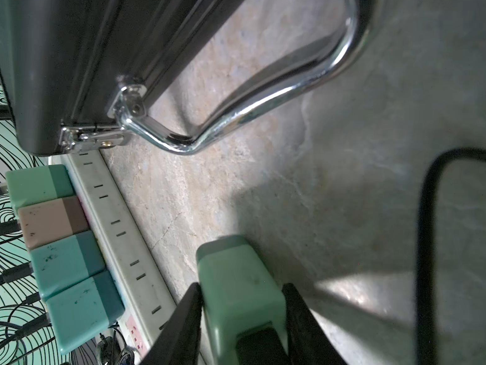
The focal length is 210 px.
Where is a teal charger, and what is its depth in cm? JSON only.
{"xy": [68, 260], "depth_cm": 18.6}
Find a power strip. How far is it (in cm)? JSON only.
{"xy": [149, 303], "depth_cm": 17.6}
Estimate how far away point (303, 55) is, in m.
0.071
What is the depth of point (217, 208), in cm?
12.1
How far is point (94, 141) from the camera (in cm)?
13.2
